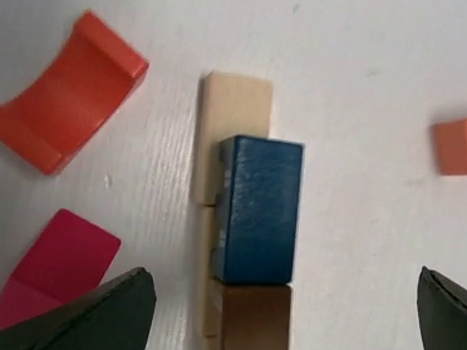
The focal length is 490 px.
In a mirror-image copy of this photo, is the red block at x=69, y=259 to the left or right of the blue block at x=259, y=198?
Right.

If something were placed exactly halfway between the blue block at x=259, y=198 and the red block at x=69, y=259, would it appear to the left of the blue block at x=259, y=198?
Yes.

